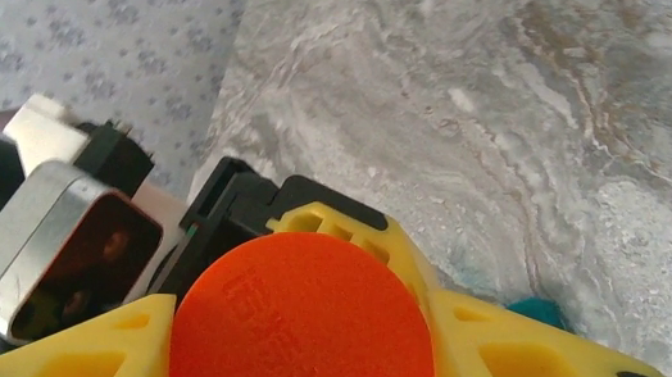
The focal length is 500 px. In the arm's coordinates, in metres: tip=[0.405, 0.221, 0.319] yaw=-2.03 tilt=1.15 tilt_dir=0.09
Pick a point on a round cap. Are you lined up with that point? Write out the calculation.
Round cap: pixel (302, 337)
Going straight down, the gripper lands at: (299, 319)
Error right in the image ≈ 0.007 m
Error up in the image ≈ -0.003 m
Image right, in the arm's axes = (cos(yaw), sin(yaw)) = (cos(-2.03), sin(-2.03)) = (-0.443, -0.896)
Image up, in the arm's axes = (-sin(yaw), cos(yaw)) = (0.896, -0.443)
Move = error right * image right + error up * image up = 0.007 * (-0.443, -0.896) + (-0.003) * (0.896, -0.443) = (-0.006, -0.005) m
New position = tip + move = (0.405, 0.221) + (-0.006, -0.005) = (0.399, 0.216) m
Length of the move = sqrt((-0.006)^2 + (-0.005)^2) = 0.008 m
Lined up (within 0.02 m)? 0.008 < 0.02, so yes
